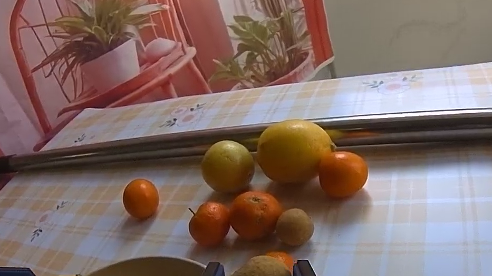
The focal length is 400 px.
Which side of centre would the orange @ (342, 170) appear on in a copy of this photo wrongly mirrored left-to-right once, left or right?
(1) right (2) left
=> 2
Which way should the wrist camera pan, right or left, to push the orange @ (342, 170) out of the image soonest?
(1) left (2) right
=> 1
